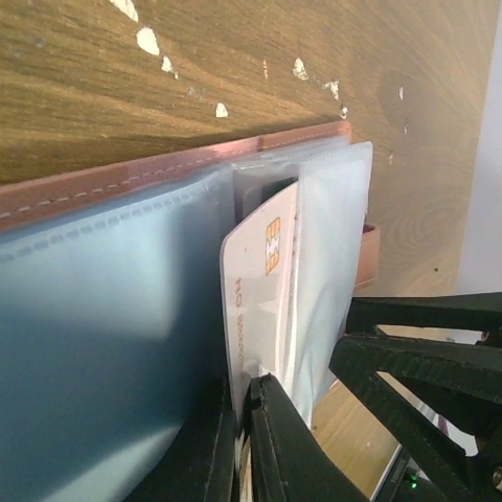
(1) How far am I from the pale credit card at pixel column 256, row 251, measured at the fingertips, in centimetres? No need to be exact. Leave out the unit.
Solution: 4
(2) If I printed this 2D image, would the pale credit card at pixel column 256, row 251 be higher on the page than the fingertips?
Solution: yes
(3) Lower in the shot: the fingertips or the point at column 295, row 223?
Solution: the fingertips
